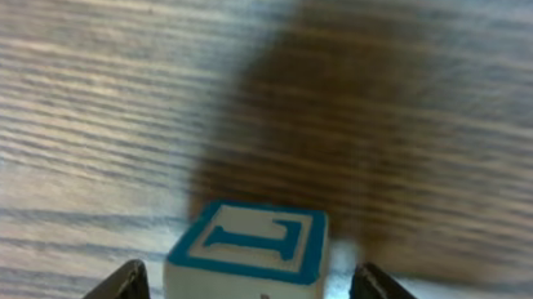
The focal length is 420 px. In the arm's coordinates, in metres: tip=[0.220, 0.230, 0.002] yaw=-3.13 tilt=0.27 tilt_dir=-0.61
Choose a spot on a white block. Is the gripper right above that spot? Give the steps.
White block: at (247, 257)
Going straight down, the gripper lands at: (247, 284)
Offset right in the picture: about 0.003 m
Offset up in the picture: about 0.014 m
Picture right, in the arm's axes = (cos(yaw), sin(yaw)) = (cos(-3.13), sin(-3.13)) = (-1.000, -0.012)
Picture up, in the arm's axes = (-sin(yaw), cos(yaw)) = (0.012, -1.000)
Move = offset right * picture right + offset up * picture up = 0.003 * (-1.000, -0.012) + 0.014 * (0.012, -1.000) = (-0.003, -0.014) m
Target = tip + move = (0.220, 0.230) + (-0.003, -0.014) = (0.217, 0.216) m
Length of the move = sqrt((-0.003)^2 + (-0.014)^2) = 0.014 m
Lined up (within 0.02 m)? 0.014 < 0.02, so yes
